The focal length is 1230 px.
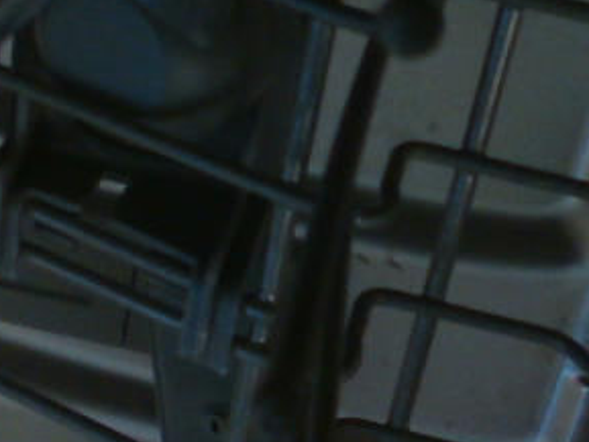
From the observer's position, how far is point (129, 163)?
0.220 metres

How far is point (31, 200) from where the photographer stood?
0.215 m

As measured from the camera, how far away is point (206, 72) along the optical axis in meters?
0.199

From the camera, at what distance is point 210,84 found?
0.658 feet

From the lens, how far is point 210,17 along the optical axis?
0.634ft

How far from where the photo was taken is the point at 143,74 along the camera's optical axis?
19.7cm

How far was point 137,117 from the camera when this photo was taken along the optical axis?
0.202 m

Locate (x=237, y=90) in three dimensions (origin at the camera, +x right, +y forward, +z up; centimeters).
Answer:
(-1.0, 20.6, 2.2)

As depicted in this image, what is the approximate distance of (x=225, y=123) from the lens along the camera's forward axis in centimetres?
20.9

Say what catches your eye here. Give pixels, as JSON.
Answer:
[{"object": "rack wires", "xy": [541, 180]}]

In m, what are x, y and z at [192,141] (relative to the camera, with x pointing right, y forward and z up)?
(-0.017, 0.205, 0.013)
